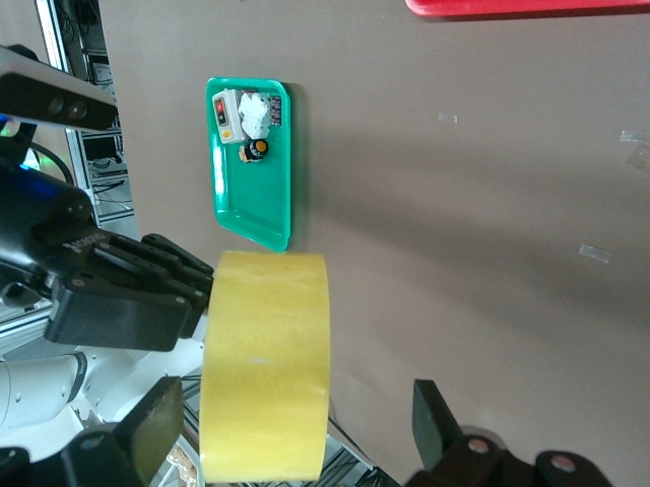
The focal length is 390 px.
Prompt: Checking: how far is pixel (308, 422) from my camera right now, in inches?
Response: Roughly 6.5 in.

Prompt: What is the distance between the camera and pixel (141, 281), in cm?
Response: Roughly 22.3 cm.

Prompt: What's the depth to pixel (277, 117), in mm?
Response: Roughly 733 mm.

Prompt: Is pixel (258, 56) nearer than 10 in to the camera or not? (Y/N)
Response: N.

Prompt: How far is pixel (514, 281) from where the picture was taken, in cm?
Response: Roughly 52.5 cm.

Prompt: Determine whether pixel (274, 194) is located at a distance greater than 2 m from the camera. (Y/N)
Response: N.

